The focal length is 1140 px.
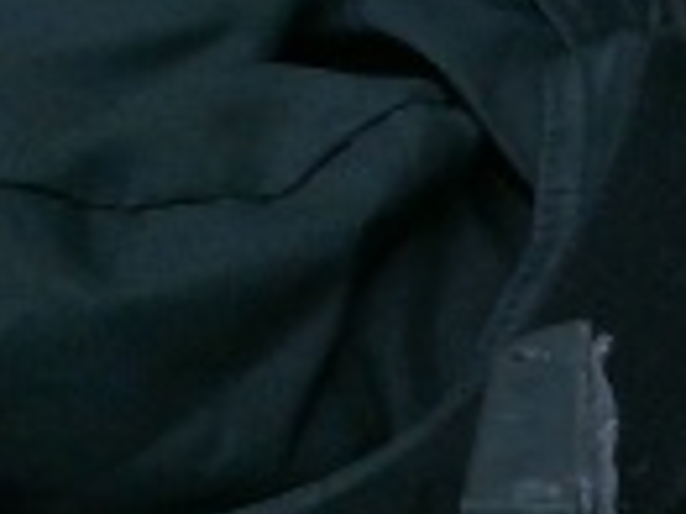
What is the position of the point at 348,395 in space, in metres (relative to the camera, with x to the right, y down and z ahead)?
(0.001, 0.023, 0.194)

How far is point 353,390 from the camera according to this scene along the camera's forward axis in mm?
194

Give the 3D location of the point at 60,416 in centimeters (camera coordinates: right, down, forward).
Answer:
(-4.2, 2.5, 18.6)

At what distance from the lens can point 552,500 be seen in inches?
2.87

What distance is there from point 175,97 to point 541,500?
14.7 centimetres

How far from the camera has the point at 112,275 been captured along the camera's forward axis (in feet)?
0.621

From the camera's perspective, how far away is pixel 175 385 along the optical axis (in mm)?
188

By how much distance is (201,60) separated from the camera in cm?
21.4

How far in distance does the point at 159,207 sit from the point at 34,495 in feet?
0.162

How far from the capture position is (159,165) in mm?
201

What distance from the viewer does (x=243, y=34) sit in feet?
0.716

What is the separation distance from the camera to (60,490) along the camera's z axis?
0.613 feet

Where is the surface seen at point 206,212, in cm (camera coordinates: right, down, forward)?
(-2.1, -0.7, 19.7)

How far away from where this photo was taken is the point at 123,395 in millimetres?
187

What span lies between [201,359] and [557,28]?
0.340 feet
